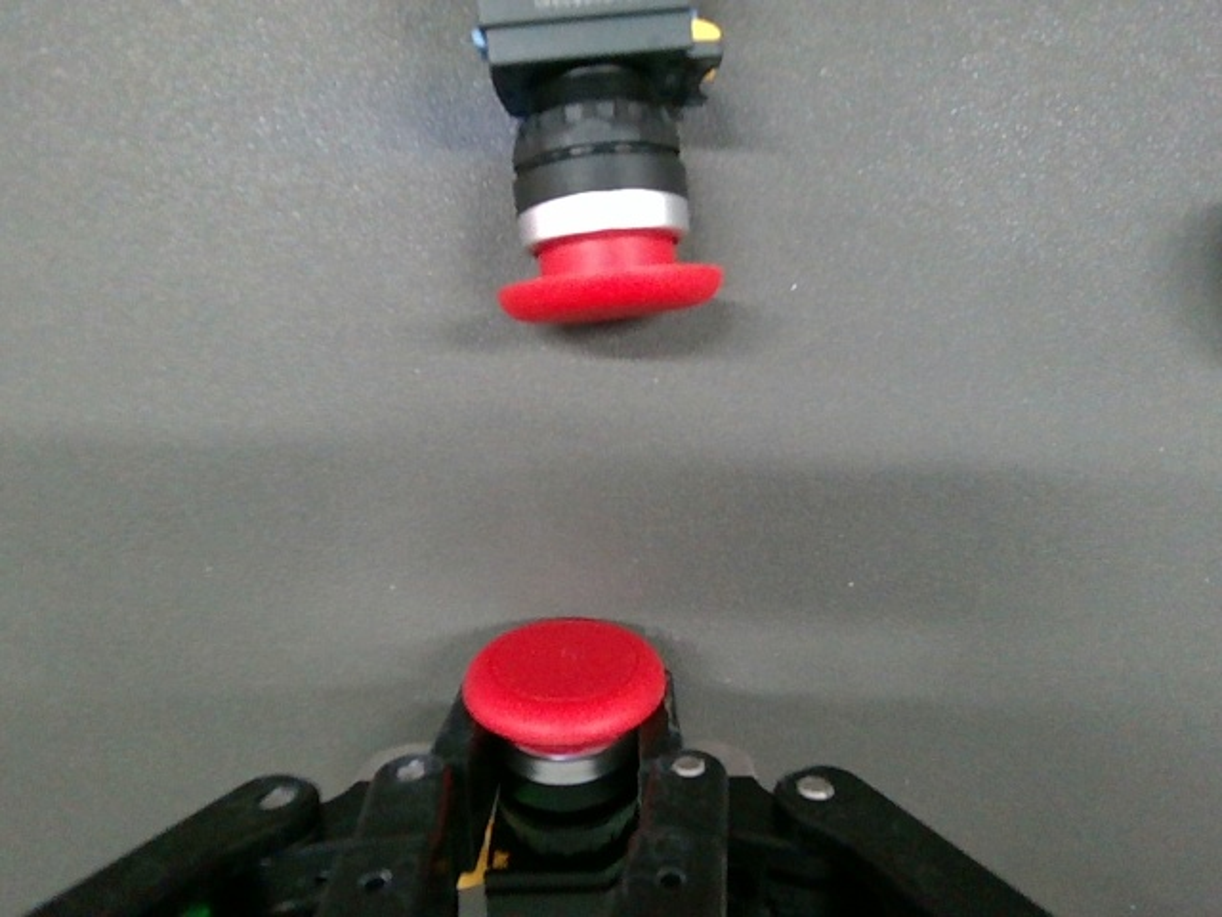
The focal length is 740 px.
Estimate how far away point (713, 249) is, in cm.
14.6
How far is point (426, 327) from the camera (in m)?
0.149
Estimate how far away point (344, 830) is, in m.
0.111
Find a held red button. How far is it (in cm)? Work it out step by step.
Pixel: (564, 684)
Endpoints: (462, 693), (666, 680)
Size in pixels = √((666 - 462)² + (693 - 680)²) = 204 px
Actual size ≈ 3.9 cm
Distance = focal length × actual size / size in pixels = 740 × 3.9 / 204 = 14.1 cm
